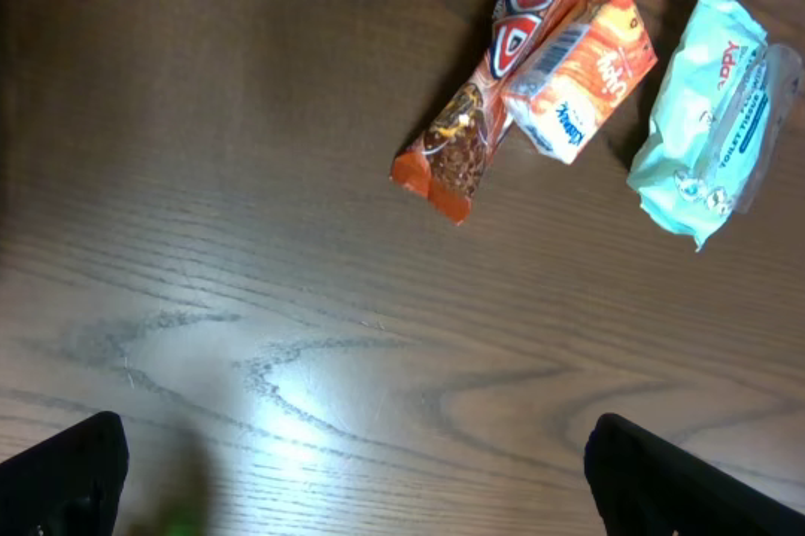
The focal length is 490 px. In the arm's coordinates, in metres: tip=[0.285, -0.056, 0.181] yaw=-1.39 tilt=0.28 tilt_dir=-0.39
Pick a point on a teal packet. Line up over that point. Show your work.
Teal packet: at (732, 79)
Where the gripper would land: (300, 255)
Offset right in the picture ≈ 0.225 m
Offset up in the picture ≈ 0.099 m
Picture right, in the arm's axes = (cos(yaw), sin(yaw)) = (cos(-1.39), sin(-1.39)) = (0.180, -0.984)
Picture up, in the arm's axes = (-sin(yaw), cos(yaw)) = (0.984, 0.180)
Move = offset right × picture right + offset up × picture up = 0.225 × (0.180, -0.984) + 0.099 × (0.984, 0.180) = (0.138, -0.204) m
Target = tip + move = (0.285, -0.056) + (0.138, -0.204) = (0.423, -0.260) m
Distance to move = √(0.138² + (-0.204)²) = 0.246 m
Lined up already (within 0.02 m)? 0.246 ≥ 0.02, so no
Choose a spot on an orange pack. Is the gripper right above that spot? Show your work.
Orange pack: at (580, 75)
Where the gripper would land: (300, 255)
Offset right in the picture ≈ 0.135 m
Offset up in the picture ≈ 0.097 m
Picture right, in the arm's axes = (cos(yaw), sin(yaw)) = (cos(-1.39), sin(-1.39)) = (0.180, -0.984)
Picture up, in the arm's axes = (-sin(yaw), cos(yaw)) = (0.984, 0.180)
Move = offset right × picture right + offset up × picture up = 0.135 × (0.180, -0.984) + 0.097 × (0.984, 0.180) = (0.120, -0.115) m
Target = tip + move = (0.285, -0.056) + (0.120, -0.115) = (0.405, -0.171) m
Distance to move = √(0.120² + (-0.115)²) = 0.166 m
Lined up (within 0.02 m)? 0.166 ≥ 0.02, so no
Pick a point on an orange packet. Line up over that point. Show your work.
Orange packet: at (442, 166)
Where the gripper would land: (300, 255)
Offset right in the picture ≈ 0.073 m
Offset up in the picture ≈ 0.053 m
Picture right, in the arm's axes = (cos(yaw), sin(yaw)) = (cos(-1.39), sin(-1.39)) = (0.180, -0.984)
Picture up, in the arm's axes = (-sin(yaw), cos(yaw)) = (0.984, 0.180)
Move = offset right × picture right + offset up × picture up = 0.073 × (0.180, -0.984) + 0.053 × (0.984, 0.180) = (0.065, -0.062) m
Target = tip + move = (0.285, -0.056) + (0.065, -0.062) = (0.350, -0.118) m
Distance to move = √(0.065² + (-0.062)²) = 0.090 m
Lined up already (within 0.02 m)? 0.090 ≥ 0.02, so no
